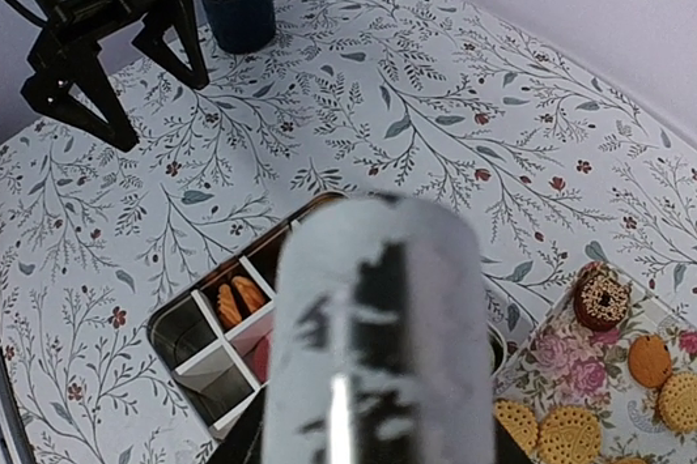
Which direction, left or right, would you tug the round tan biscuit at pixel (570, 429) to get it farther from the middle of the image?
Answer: right
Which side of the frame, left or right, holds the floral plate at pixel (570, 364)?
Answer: right
